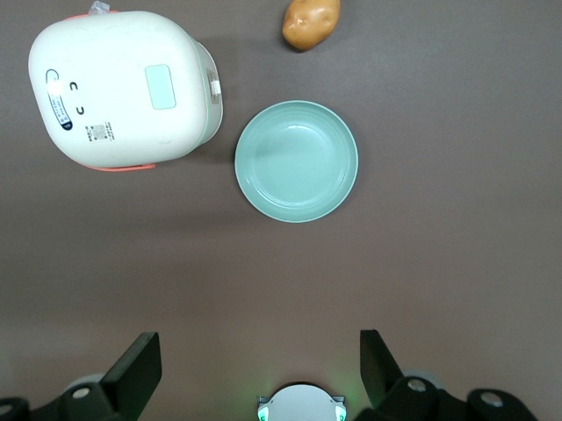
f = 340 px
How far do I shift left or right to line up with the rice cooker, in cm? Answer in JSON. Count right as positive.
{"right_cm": -16.1}
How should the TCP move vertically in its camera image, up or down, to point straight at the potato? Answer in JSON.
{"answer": "up"}
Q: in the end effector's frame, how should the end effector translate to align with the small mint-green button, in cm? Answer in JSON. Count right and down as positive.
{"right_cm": -12.5, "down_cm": -16.7}
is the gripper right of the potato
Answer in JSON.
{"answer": false}
